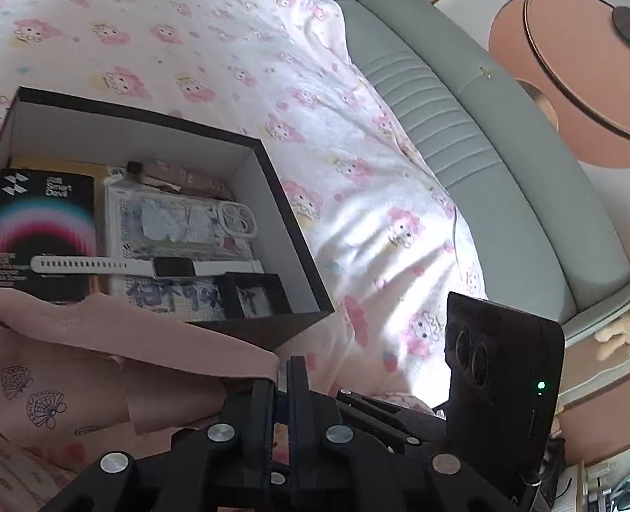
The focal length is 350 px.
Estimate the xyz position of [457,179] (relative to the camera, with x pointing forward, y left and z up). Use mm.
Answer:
(893, -399, 216)

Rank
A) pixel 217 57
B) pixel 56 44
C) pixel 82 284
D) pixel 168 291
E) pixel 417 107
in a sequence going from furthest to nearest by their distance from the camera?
pixel 417 107, pixel 217 57, pixel 56 44, pixel 168 291, pixel 82 284

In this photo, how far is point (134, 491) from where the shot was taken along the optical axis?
5.5 centimetres

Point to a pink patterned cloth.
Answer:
(17,356)

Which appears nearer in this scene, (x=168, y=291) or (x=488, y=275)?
(x=168, y=291)

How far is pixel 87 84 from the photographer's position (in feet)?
1.225

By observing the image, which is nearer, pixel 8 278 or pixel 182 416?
pixel 182 416

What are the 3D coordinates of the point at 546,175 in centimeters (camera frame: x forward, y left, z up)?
(80.6, -66.5, 23.8)

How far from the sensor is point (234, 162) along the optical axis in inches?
16.88

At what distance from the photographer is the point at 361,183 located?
2.122 ft

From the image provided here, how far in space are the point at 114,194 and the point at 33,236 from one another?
10.3 centimetres

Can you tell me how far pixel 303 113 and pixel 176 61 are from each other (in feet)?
0.979

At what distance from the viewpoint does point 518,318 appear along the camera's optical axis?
97mm

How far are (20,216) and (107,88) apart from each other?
28.8 centimetres

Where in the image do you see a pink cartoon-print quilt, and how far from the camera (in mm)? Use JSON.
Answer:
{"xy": [179, 42], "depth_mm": 615}

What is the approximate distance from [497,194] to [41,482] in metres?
1.050

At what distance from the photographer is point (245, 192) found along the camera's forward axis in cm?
42.9

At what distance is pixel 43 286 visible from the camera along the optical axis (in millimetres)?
206

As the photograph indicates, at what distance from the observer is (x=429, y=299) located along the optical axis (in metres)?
0.576
